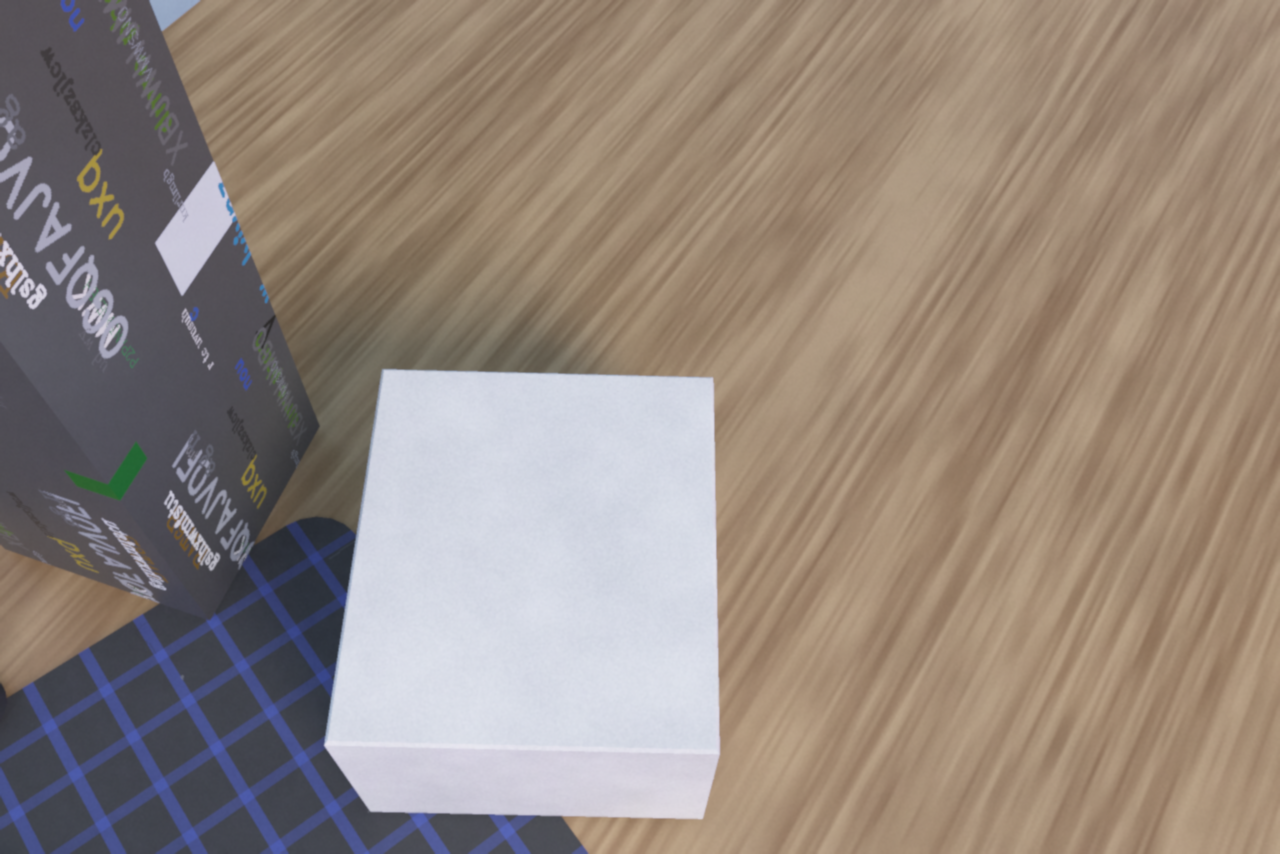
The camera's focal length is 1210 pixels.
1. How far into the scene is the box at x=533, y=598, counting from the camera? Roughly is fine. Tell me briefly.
Depth: 297 mm.
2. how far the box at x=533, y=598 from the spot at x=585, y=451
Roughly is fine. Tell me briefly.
Estimated: 43 mm.
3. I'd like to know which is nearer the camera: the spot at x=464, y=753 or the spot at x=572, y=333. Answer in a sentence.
It looks like the spot at x=464, y=753 is nearer.
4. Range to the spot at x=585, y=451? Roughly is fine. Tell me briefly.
Estimated at 319 mm.
